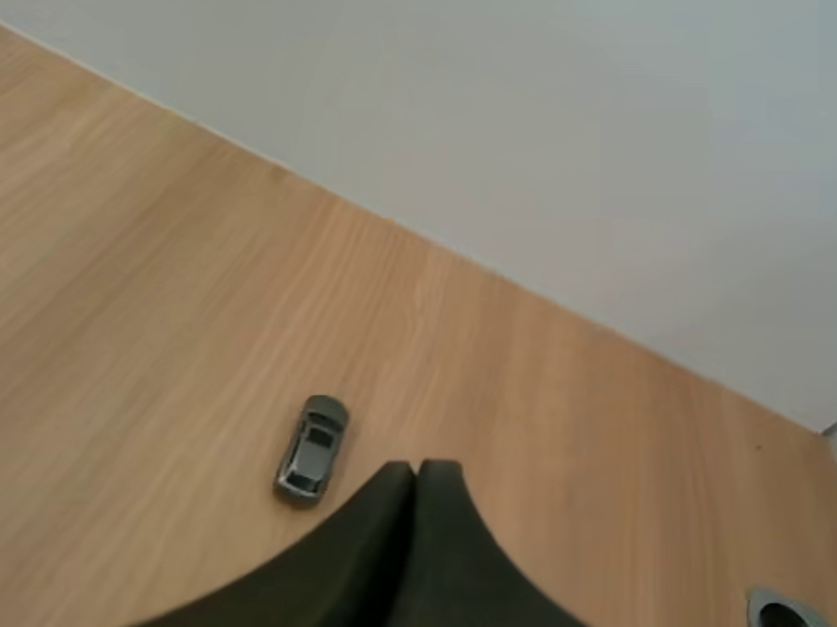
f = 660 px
Looking at the car, how wide is it?
Answer: Roughly 2.5 cm
Report the depth value at the car.
Answer: Roughly 34.1 cm
